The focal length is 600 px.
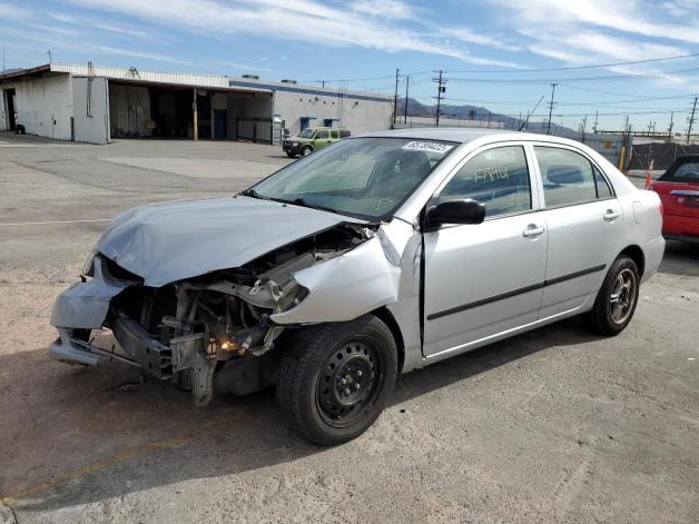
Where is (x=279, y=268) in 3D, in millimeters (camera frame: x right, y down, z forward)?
(-365, 35, 3132)

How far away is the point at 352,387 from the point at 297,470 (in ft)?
1.74

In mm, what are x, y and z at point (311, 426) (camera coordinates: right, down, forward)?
(-203, 871, 3161)

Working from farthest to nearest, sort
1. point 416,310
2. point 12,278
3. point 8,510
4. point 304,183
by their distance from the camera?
point 12,278
point 304,183
point 416,310
point 8,510

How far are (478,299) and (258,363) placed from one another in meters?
1.49

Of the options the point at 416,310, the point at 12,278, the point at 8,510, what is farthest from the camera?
the point at 12,278

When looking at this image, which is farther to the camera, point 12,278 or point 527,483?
point 12,278

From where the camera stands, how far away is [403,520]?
108 inches

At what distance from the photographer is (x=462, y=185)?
3870 mm

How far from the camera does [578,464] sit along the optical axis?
3257 millimetres

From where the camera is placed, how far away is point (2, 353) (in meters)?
4.33

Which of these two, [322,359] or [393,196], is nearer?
[322,359]

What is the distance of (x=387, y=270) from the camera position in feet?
10.8

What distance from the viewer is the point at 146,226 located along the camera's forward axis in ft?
11.3

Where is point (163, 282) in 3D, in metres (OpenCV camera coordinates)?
(-0.92, 0.10, 2.94)

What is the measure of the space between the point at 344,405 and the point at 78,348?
1.59 meters

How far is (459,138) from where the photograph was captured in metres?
4.11

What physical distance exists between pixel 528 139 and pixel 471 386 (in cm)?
187

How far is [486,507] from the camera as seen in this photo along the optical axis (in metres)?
2.85

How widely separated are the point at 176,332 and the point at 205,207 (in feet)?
3.45

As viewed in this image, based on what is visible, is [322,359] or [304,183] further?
[304,183]

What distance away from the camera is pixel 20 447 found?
318 centimetres

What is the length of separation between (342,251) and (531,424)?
5.35 feet
